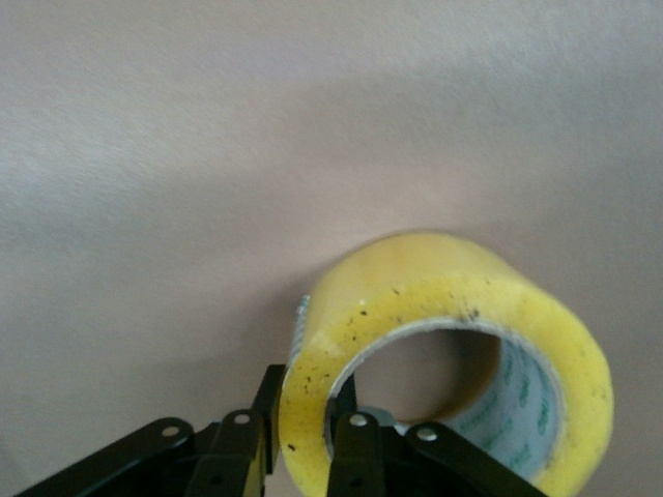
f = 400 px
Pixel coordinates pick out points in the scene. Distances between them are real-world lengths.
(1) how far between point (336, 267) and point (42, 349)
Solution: Close to 12.7 cm.
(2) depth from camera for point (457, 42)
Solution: The camera is 14.5 cm from point (457, 42).
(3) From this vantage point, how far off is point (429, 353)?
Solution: The camera is 17.9 cm from point (429, 353).
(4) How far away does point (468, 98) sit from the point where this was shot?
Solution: Close to 15.0 cm.
